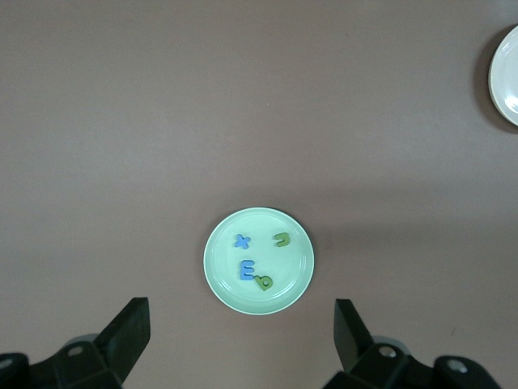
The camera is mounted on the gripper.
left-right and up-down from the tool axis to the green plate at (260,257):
right 0.7 cm; down 8.6 cm
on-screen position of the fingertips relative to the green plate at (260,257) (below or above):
below
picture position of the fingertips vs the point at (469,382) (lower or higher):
higher
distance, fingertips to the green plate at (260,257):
42.7 cm
